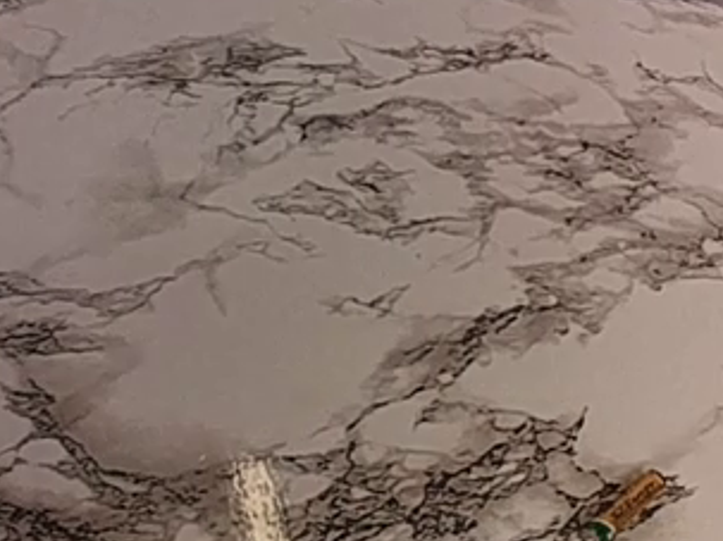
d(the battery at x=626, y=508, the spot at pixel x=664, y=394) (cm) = 6.5
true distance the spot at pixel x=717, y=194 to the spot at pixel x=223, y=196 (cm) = 26.2
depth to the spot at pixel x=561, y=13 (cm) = 46.7
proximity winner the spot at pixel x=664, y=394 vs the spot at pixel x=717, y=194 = spot at pixel x=664, y=394
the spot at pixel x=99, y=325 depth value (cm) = 29.9
